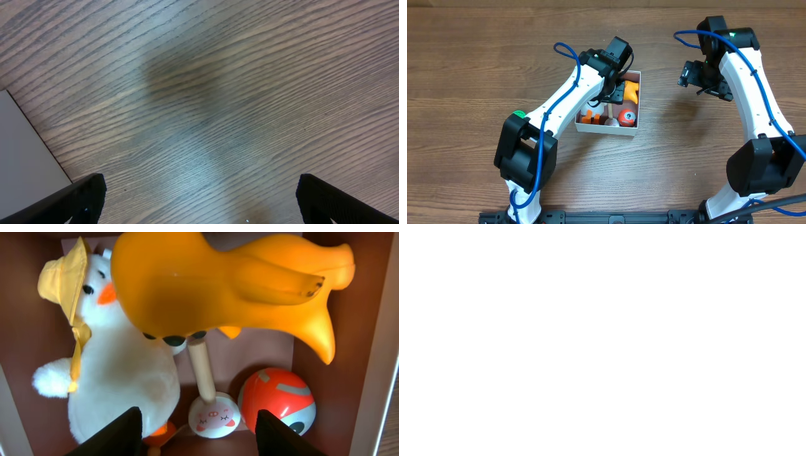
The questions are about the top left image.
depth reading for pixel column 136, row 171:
10.4 inches
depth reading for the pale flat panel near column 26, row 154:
8.2 inches
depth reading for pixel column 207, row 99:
9.6 inches
